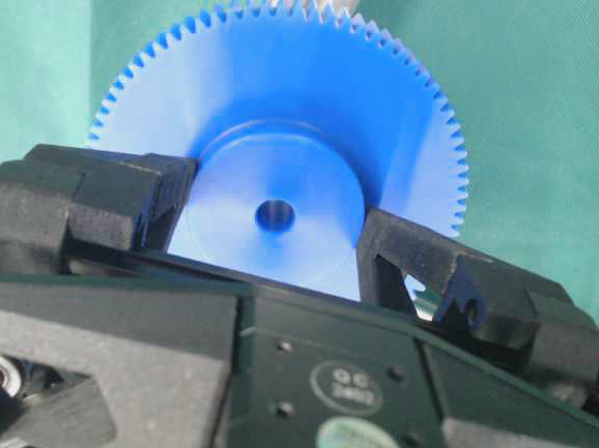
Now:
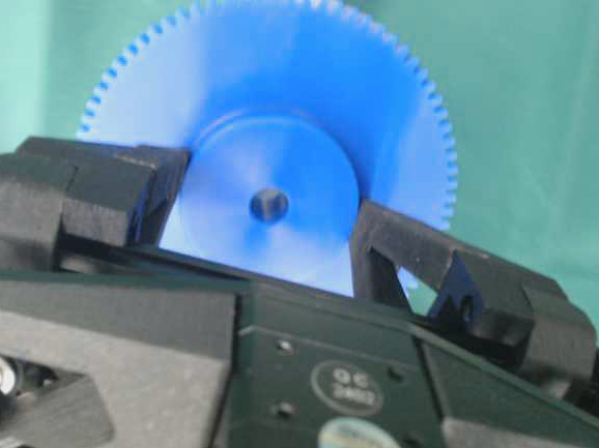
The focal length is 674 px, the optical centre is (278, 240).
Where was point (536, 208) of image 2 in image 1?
[578, 146]
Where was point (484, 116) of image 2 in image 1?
[518, 50]
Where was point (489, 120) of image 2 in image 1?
[524, 54]
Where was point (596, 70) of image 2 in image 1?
out of view
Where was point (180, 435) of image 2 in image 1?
moved
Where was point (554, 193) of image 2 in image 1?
[598, 129]
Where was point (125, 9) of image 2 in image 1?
out of view
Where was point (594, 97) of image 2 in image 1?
out of view
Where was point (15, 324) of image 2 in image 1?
moved
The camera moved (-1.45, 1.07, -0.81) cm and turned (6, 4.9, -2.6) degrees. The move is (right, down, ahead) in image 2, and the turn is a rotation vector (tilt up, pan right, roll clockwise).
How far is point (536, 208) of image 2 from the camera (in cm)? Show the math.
Match in image 1: (578, 146)
Lens distortion: small
With the camera's turn undone = (578, 146) rotated by (-6, -4.9, 2.6) degrees = (511, 231)
Parallax in x = 511 − 536 = -25 px
Pixels from centre = 511 − 278 = 233 px
Depth = (focal length × move right − pixels from centre × move ahead) ÷ parallax = (674 × (-1.45) − 233 × (-0.81)) ÷ (-25) = (-977.3 − (-188.73)) ÷ (-25) = -788.57 ÷ (-25) = 31.5 cm
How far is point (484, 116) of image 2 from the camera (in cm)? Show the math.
Match in image 1: (518, 50)
Lens distortion: small
With the camera's turn undone = (518, 50) rotated by (-6, -4.9, 2.6) degrees = (457, 137)
Parallax in x = 457 − 484 = -27 px
Pixels from centre = 457 − 278 = 179 px
Depth = (focal length × move right − pixels from centre × move ahead) ÷ parallax = (674 × (-1.45) − 179 × (-0.81)) ÷ (-27) = (-977.3 − (-144.99)) ÷ (-27) = -832.31 ÷ (-27) = 30.8 cm
